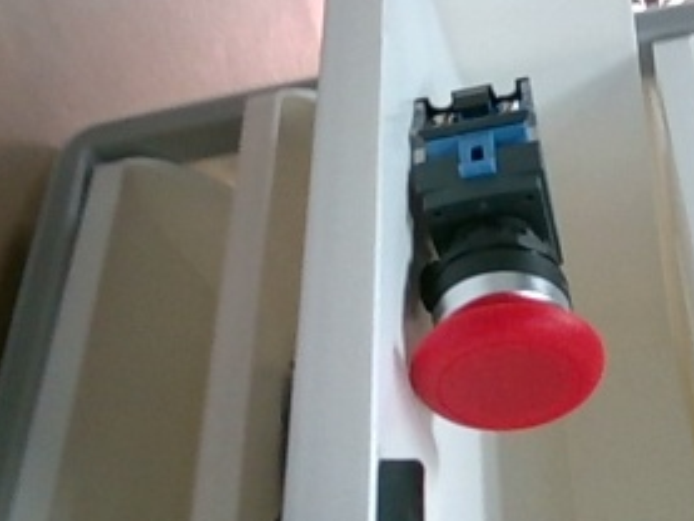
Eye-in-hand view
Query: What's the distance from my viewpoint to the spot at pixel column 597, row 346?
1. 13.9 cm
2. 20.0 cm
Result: 2. 20.0 cm
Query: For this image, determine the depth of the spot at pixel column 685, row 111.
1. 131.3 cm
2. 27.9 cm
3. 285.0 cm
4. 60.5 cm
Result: 2. 27.9 cm
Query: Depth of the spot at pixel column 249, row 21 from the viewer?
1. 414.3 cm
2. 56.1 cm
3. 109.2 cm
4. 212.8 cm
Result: 2. 56.1 cm
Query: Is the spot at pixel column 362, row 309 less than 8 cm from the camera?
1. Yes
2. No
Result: 2. No
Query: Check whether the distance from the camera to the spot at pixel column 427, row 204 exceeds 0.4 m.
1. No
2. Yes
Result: 1. No
